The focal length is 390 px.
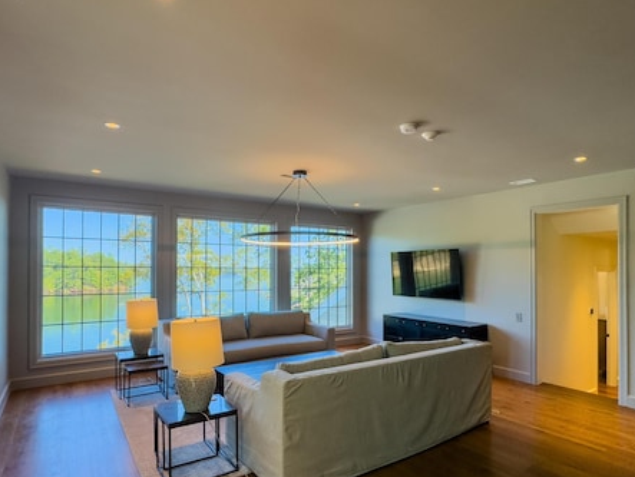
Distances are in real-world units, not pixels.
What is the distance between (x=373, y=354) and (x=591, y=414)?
9.31 ft

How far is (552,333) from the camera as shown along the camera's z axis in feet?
18.0

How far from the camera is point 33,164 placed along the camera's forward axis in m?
4.47

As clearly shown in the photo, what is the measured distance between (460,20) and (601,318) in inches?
261

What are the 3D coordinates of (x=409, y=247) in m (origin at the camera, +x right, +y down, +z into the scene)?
(1.73, 0.18, 7.37)

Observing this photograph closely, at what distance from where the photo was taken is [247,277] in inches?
274

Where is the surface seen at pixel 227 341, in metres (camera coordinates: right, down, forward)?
(-1.29, 1.48, 5.42)

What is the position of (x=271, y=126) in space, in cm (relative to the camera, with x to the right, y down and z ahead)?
(-38, -91, 325)

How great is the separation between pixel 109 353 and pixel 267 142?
13.6 ft

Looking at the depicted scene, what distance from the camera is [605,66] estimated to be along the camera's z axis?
2.30 m

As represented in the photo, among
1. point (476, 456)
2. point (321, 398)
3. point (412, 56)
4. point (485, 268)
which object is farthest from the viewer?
point (485, 268)

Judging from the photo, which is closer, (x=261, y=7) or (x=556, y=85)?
(x=261, y=7)

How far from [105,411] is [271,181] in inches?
133

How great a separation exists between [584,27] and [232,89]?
1.95 m

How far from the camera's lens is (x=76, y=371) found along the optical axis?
5.28 meters

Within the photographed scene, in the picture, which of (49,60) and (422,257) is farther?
(422,257)

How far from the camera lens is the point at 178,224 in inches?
246

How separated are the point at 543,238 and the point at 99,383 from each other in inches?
257

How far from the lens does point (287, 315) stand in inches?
240

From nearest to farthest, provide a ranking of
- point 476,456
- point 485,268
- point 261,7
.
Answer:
point 261,7 < point 476,456 < point 485,268

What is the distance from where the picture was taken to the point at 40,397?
4.59 metres

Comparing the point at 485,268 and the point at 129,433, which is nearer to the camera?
the point at 129,433

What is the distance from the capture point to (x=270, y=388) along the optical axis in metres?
2.70
